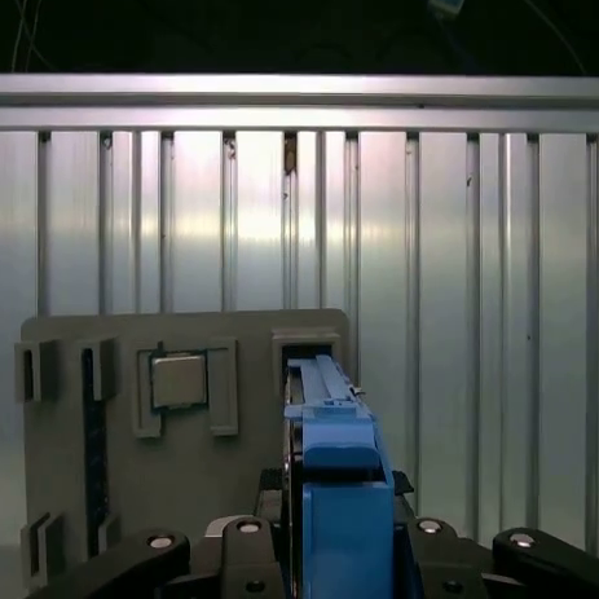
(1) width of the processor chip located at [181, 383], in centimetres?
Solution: ~3.3 cm
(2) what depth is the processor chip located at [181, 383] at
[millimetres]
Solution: ~316 mm
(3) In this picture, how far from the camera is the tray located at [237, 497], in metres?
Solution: ~0.325 m
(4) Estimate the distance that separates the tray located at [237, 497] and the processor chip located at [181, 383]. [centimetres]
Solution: ~8.2 cm
